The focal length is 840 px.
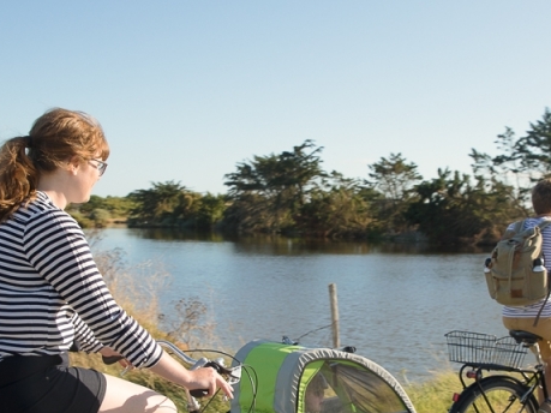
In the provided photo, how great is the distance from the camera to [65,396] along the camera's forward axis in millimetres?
2822

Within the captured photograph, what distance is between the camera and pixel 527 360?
6030mm

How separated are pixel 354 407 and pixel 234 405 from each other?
70cm

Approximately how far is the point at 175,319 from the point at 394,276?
22.2 m

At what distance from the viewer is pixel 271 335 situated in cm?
1817

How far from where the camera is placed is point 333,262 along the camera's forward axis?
4375 cm

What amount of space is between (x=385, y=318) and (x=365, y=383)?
17.6 meters

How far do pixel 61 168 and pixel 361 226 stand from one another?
76562 mm

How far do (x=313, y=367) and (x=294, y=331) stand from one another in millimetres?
13737

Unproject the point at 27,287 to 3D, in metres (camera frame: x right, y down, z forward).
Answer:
(-0.81, 0.27, 2.81)

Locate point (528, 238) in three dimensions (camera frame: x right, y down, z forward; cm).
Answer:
(168, 21, 549)

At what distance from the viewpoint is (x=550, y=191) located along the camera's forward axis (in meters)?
5.70

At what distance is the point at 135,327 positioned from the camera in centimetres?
283

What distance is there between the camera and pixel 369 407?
4857mm

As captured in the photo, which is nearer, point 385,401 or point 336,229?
point 385,401

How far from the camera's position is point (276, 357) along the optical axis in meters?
4.87

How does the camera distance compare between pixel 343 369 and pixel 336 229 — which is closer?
pixel 343 369

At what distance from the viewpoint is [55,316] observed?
2.86 metres

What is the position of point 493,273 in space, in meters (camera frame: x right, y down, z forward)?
(1.48, 0.45, 5.62)

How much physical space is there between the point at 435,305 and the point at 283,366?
20961 millimetres
